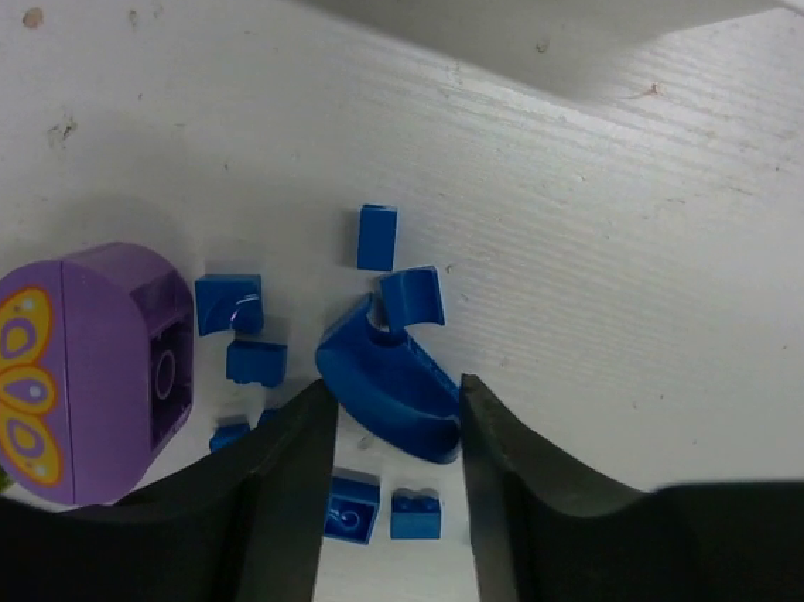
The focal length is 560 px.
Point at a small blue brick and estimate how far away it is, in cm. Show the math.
Position in the image: (379, 238)
Edges: (373, 270), (380, 205)
Size in pixels = √((380 − 373)² + (270 − 205)²) = 65 px
Physical size ≈ 1.7 cm
Depth = focal length × physical size ÷ size in pixels = 560 × 1.7 ÷ 65 = 14.6 cm
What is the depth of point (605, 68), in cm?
14.8
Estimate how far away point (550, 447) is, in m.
0.095
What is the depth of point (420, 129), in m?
0.150
